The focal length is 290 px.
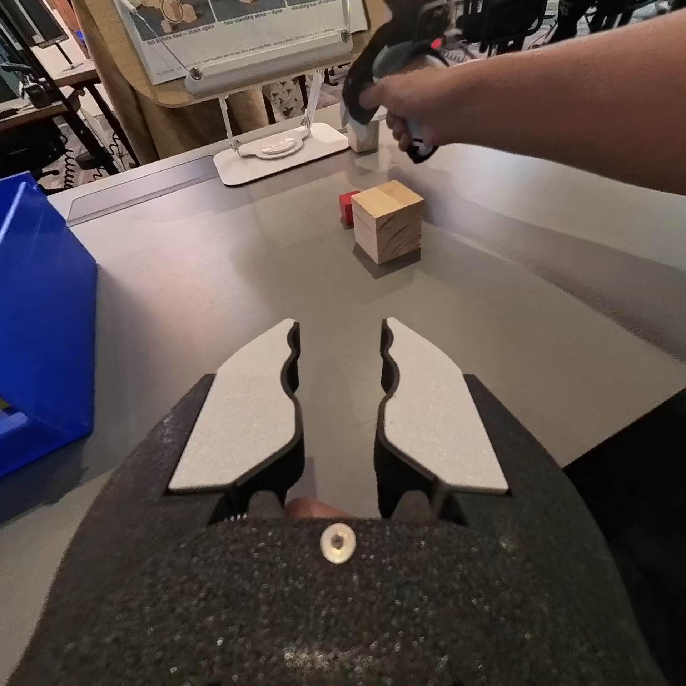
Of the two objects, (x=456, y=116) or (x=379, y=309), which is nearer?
(x=379, y=309)

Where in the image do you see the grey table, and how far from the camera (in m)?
[222, 297], 0.294 m

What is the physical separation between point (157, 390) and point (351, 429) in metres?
0.163

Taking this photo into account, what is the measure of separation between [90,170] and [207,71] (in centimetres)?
283.8

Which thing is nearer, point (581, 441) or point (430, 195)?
point (581, 441)

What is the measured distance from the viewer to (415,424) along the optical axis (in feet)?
0.247

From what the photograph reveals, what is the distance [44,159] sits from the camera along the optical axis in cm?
194.4

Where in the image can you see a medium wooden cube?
(363,138)

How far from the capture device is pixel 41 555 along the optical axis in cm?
17.2

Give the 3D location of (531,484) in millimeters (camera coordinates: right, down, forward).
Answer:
(40, 30, 62)

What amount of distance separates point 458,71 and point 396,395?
0.326 metres

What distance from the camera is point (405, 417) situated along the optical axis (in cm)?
7.7

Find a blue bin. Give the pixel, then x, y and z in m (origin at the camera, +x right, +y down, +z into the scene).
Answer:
(40, 334), at (-0.216, -0.006, 0.206)

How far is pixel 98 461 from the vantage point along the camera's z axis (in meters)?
0.203

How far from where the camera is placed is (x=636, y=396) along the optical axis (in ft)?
0.587

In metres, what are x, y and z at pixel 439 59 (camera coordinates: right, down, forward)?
(0.105, -0.309, 0.313)

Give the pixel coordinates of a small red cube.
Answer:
(347, 208)

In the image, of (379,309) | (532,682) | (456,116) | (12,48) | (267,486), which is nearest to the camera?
(532,682)

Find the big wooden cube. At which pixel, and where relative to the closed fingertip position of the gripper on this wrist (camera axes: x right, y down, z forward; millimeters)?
[388,222], offset (42, -99, 116)

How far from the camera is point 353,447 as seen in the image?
0.606ft

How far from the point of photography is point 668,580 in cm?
21.6

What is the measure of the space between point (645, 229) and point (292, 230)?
353 millimetres
